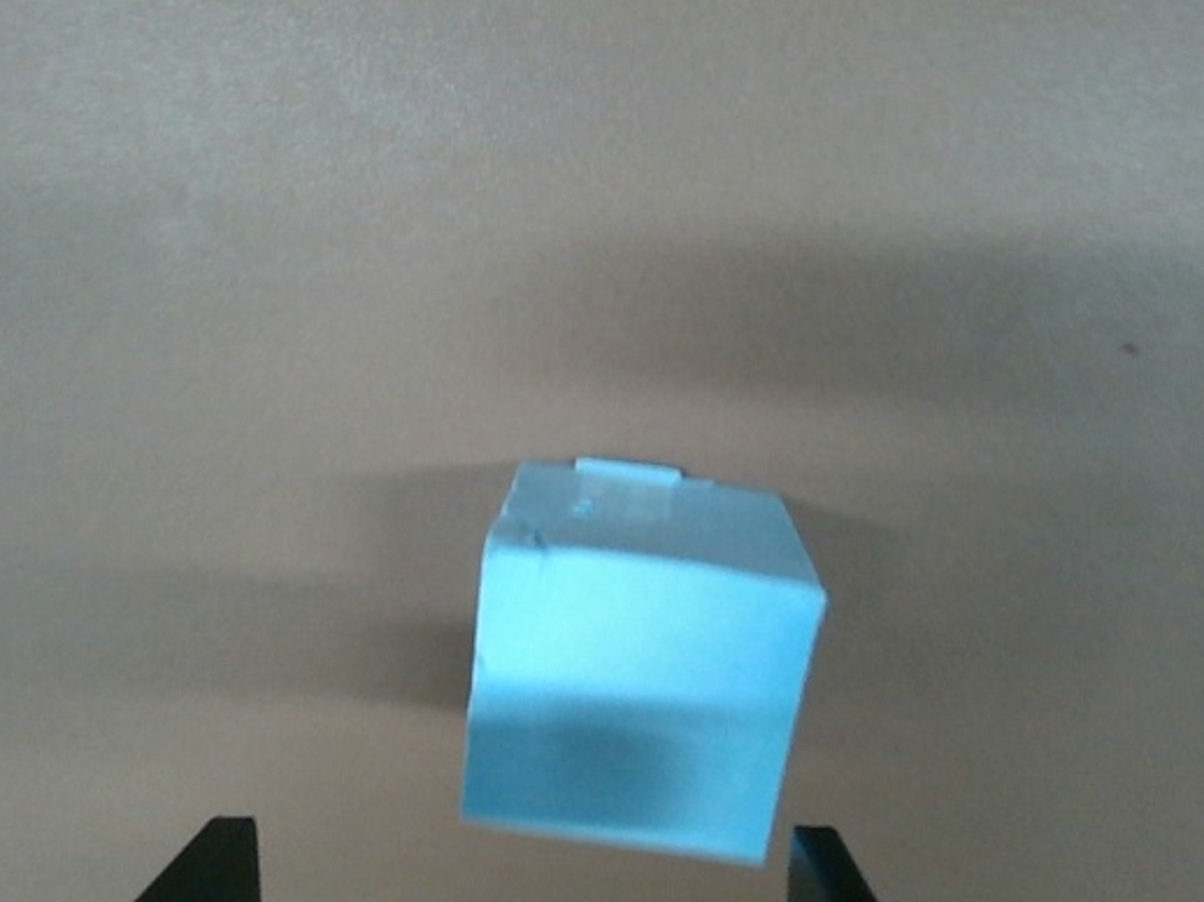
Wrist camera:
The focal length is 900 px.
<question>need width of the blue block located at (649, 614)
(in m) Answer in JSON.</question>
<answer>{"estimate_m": 0.057}</answer>
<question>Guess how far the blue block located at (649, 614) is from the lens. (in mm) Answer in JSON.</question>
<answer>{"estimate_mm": 152}</answer>
